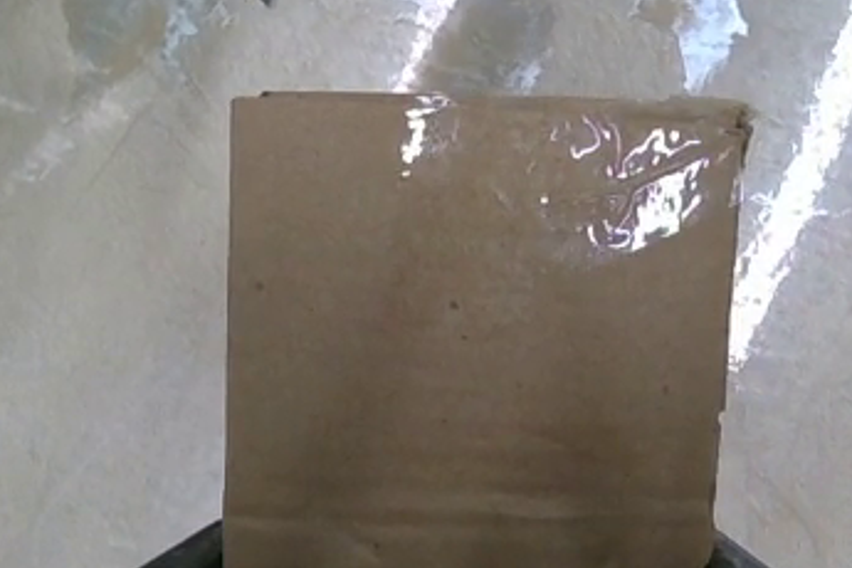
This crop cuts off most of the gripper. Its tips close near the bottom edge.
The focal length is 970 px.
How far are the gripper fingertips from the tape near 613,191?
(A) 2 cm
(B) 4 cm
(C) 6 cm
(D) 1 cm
(C)
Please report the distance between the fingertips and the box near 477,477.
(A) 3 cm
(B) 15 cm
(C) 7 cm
(A)
